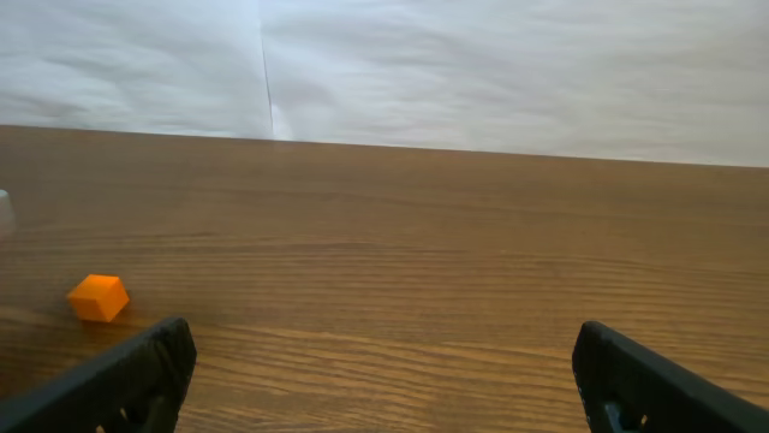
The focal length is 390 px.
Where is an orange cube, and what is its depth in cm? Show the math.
Pixel: (97, 298)
Edges: (83, 280), (114, 315)
Size in pixels = sqrt((114 - 83)**2 + (315 - 280)**2) = 47 px
Actual size ~ 3.8 cm
Distance = focal length * actual size / size in pixels = 390 * 3.8 / 47 = 31.5 cm
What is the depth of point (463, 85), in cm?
57.7
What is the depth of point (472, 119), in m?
0.60
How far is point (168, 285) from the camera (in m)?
0.36
